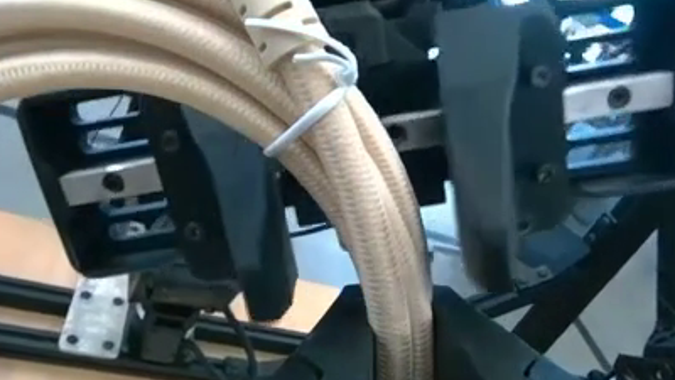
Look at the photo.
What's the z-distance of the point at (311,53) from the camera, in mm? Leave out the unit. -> 86
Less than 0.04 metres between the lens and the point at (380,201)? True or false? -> False.
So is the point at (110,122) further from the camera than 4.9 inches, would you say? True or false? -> True.
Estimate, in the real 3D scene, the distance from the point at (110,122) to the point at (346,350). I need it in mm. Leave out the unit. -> 117
